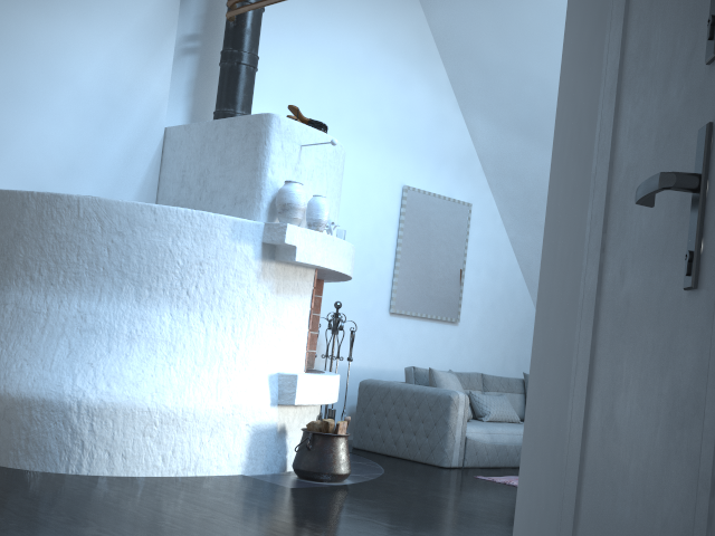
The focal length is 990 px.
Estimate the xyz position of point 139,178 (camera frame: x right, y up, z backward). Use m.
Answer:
(-1.56, 0.64, -7.09)

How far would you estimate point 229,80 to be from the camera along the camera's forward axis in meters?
7.31

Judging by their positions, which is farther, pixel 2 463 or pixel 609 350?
pixel 2 463

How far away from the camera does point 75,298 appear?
5.86 m

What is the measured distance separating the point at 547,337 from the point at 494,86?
279 inches

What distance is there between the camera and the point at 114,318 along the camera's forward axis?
229 inches

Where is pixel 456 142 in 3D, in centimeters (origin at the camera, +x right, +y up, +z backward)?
(97, 123, -973)

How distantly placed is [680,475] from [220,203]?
5587mm

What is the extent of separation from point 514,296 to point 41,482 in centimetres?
635

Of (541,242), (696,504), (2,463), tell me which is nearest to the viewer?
(696,504)

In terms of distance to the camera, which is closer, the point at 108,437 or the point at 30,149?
the point at 108,437

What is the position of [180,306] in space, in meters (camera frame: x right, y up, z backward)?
(-1.07, -0.23, -5.99)

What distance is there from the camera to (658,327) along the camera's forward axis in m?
1.46

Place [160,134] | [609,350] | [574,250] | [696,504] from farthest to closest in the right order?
1. [160,134]
2. [574,250]
3. [609,350]
4. [696,504]

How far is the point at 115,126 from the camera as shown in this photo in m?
6.95

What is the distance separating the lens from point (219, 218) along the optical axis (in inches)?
241

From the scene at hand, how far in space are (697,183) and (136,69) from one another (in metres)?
6.26

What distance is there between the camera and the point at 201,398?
19.3 ft

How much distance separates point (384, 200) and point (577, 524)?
7.26m

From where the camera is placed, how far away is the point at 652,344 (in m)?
1.48

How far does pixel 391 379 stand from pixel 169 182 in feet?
10.2

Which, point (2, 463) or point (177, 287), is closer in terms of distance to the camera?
point (2, 463)

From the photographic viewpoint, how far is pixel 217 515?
4667 millimetres
